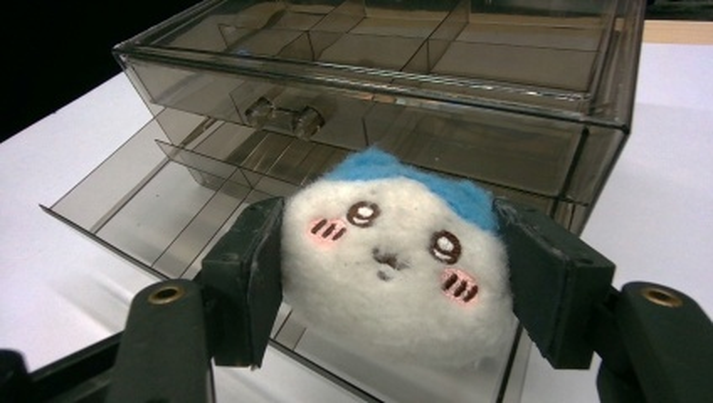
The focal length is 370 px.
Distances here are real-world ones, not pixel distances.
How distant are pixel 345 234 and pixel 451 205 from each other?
0.02 m

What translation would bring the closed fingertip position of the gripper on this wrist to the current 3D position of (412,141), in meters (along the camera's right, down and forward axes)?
(0.012, -0.028, 0.020)

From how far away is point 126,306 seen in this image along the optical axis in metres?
0.21

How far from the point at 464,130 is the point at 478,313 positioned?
66mm

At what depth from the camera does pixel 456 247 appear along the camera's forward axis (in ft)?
0.24

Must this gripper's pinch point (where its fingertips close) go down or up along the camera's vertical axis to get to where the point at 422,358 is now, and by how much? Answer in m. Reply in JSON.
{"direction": "down", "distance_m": 0.025}

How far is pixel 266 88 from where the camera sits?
5.95 inches

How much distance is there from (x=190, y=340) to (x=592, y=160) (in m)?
0.11

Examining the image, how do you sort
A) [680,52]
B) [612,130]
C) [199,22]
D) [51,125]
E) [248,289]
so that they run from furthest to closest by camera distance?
[51,125] > [680,52] > [199,22] > [612,130] > [248,289]

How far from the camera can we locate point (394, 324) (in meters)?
0.07

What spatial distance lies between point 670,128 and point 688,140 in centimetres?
1.3

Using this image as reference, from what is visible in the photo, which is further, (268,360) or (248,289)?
(268,360)

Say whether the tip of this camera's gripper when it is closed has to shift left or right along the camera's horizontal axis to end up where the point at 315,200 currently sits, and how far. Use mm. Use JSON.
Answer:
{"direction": "left", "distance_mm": 18}

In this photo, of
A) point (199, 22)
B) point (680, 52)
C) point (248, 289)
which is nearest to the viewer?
point (248, 289)

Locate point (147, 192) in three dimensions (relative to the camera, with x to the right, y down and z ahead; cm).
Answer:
(-12.4, -0.5, 21.6)

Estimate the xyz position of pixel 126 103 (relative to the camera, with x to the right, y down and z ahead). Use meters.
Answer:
(-0.246, -0.105, 0.389)

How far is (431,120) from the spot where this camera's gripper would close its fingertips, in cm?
3.8

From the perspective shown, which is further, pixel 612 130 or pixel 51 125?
pixel 51 125

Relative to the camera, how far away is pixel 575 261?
63mm

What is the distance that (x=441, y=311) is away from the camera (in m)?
0.07

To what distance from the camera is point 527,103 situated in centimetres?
10.4

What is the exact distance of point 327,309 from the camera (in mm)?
74

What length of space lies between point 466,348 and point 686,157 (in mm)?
230

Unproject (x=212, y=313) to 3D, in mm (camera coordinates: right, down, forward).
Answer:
(-25, 20, 64)

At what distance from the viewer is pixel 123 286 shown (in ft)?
0.71

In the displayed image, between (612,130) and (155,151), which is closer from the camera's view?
(612,130)

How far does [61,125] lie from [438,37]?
1.298ft
